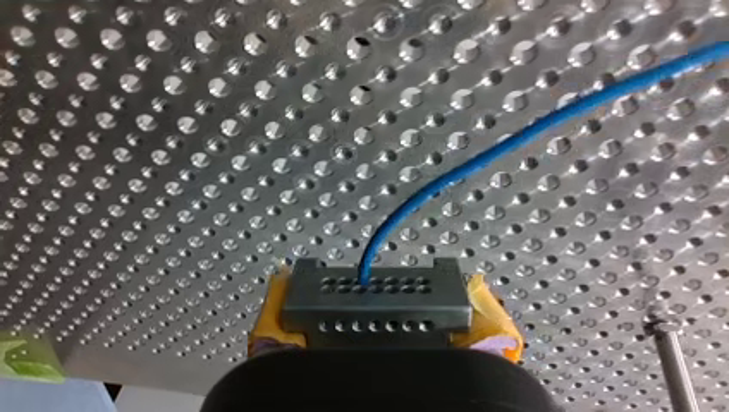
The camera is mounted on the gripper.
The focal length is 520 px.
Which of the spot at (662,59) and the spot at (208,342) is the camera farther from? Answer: The spot at (208,342).
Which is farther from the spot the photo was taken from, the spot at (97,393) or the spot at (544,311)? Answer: The spot at (97,393).
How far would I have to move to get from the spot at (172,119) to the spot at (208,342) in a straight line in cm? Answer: 19.5cm.
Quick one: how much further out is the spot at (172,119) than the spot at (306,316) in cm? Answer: 12.0cm.
